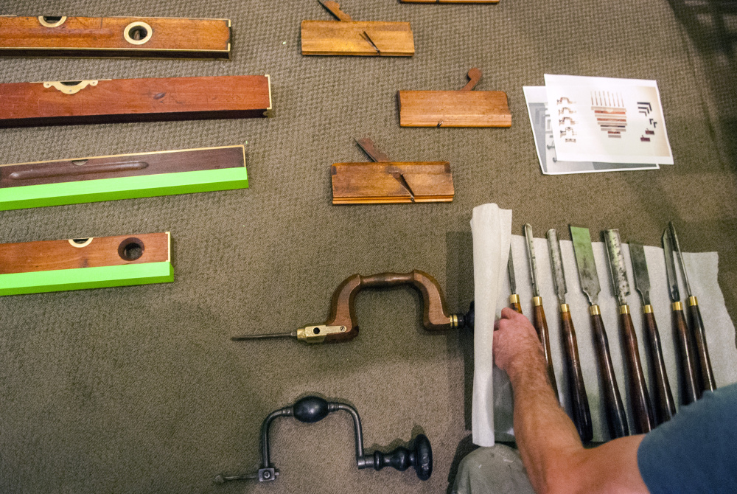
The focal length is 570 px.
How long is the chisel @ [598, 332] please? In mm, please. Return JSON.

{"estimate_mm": 407}

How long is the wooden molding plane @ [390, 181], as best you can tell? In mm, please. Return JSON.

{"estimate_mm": 246}

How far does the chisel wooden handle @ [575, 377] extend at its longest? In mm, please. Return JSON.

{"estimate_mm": 256}

